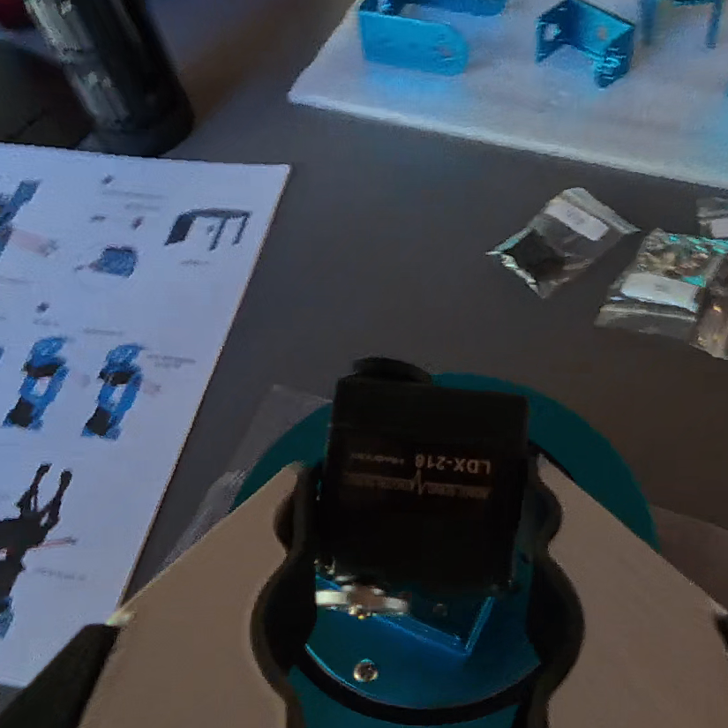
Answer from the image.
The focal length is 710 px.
Compare the depth of the surface at (x=67, y=616) and the surface at (x=121, y=0); which is closer to the camera? -> The surface at (x=67, y=616).
Which would the camera see as farther away: the surface at (x=371, y=442) or the surface at (x=677, y=602)? -> The surface at (x=371, y=442).
please estimate depth for the surface at (x=646, y=122) -> 38.3 cm.
